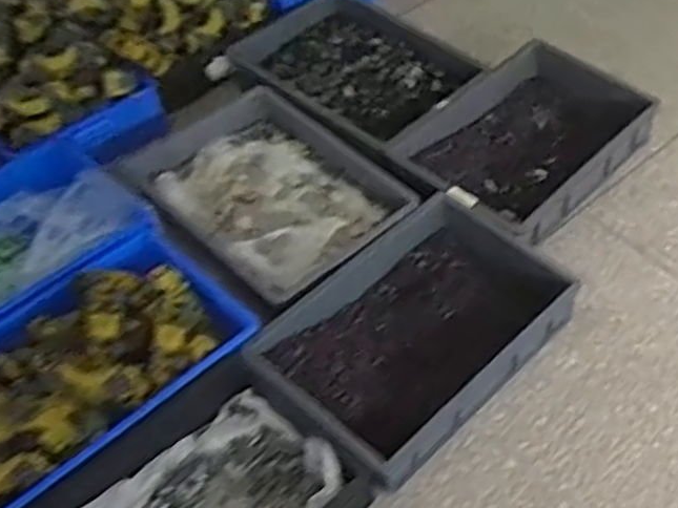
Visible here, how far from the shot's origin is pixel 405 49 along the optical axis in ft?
7.078

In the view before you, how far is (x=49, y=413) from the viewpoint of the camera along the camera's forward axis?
58.03 inches

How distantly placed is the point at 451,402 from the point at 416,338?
221 millimetres

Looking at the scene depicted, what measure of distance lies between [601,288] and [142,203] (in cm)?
96.8

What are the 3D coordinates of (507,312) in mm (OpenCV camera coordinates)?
(354, 121, 1610)

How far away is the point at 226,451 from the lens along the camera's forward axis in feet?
5.046

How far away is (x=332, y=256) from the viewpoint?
1.747 metres

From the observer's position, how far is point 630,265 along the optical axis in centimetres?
167.6

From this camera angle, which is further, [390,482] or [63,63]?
[63,63]

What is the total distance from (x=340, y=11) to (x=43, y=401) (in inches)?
50.70

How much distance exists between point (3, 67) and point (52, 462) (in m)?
1.039

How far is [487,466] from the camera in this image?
1432mm

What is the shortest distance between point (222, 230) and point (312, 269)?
0.866ft

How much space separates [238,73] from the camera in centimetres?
226.2

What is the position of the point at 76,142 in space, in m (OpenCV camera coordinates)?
(-0.575, -0.239, 2.006)

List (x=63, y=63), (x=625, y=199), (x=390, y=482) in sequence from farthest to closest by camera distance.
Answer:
(x=63, y=63), (x=625, y=199), (x=390, y=482)

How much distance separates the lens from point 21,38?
2.072 meters

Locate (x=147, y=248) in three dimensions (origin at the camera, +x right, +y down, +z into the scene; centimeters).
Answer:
(-37.6, -0.1, 174.2)

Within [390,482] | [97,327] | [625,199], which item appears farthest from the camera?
[625,199]

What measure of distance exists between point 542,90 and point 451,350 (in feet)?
2.532

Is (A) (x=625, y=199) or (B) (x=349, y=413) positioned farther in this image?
(A) (x=625, y=199)

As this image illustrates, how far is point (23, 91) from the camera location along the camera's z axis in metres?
2.047

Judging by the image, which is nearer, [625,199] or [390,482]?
[390,482]
